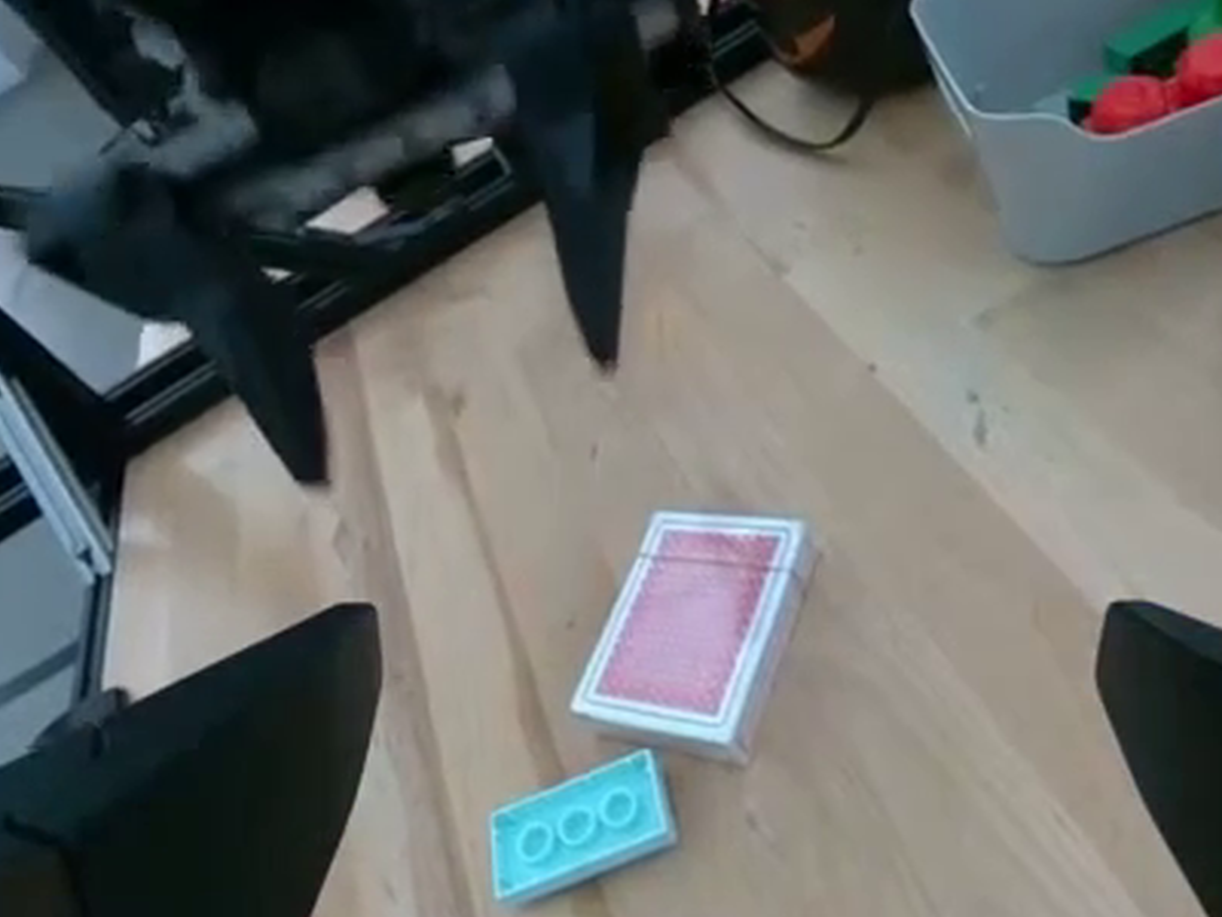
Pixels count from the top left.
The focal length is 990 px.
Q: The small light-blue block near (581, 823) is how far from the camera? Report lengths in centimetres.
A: Estimated at 34.0 cm.
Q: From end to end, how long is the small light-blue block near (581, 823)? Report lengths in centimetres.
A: I'd put the small light-blue block near (581, 823) at 6.7 cm.
